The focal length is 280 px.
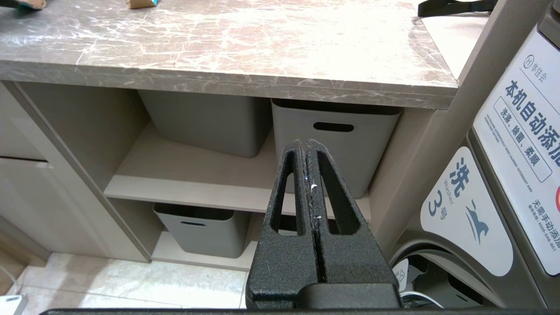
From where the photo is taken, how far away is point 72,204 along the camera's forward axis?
808mm

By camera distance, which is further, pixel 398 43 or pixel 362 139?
pixel 362 139

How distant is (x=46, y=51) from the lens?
44.4cm

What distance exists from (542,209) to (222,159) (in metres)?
0.754

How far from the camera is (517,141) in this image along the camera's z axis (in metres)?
0.254

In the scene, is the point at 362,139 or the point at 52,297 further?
the point at 52,297

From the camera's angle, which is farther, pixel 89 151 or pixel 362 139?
pixel 89 151

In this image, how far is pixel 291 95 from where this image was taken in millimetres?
417

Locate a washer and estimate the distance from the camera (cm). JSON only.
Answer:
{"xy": [503, 175], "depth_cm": 26.8}

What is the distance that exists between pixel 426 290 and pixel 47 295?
1262 mm

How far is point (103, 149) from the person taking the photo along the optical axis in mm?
763

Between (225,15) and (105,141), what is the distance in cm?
49.2

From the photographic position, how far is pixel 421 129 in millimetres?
453

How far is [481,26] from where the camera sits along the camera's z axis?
51.0 centimetres

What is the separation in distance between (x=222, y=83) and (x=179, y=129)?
1.592 ft

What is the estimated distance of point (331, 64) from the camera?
0.419 meters

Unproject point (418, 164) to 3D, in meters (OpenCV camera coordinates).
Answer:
(0.239, 0.012, 0.490)

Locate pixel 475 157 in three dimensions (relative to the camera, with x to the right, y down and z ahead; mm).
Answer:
(218, 0, 314)
